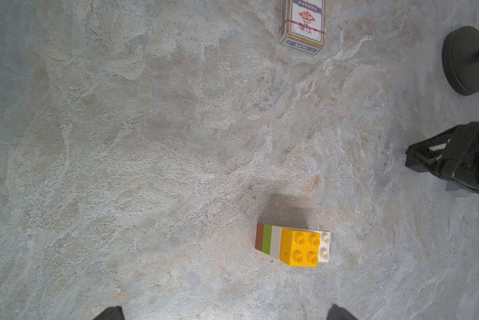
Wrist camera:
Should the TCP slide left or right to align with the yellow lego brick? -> Looks like right.
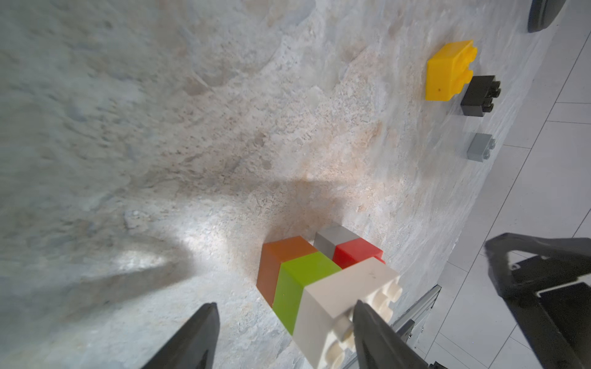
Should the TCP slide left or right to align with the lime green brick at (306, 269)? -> Looks like right.
